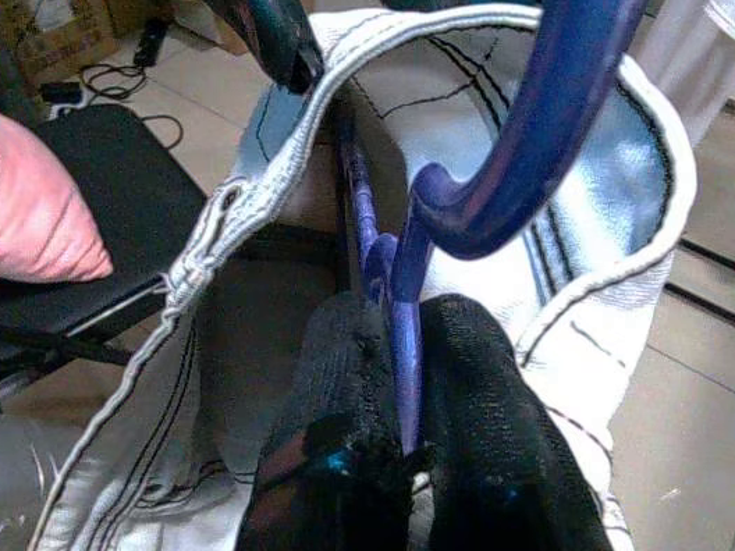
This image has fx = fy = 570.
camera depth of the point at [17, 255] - 58.4 cm.
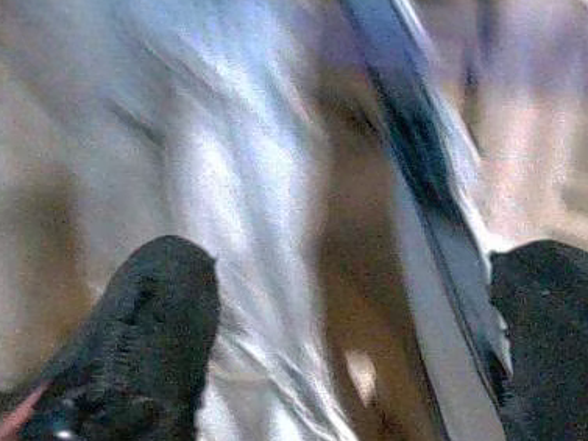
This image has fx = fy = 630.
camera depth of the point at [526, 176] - 101.8 cm.
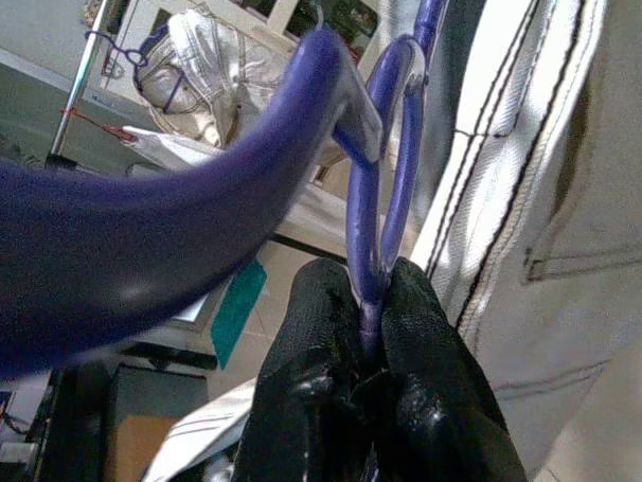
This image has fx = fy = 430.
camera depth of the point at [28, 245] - 4.8 cm.
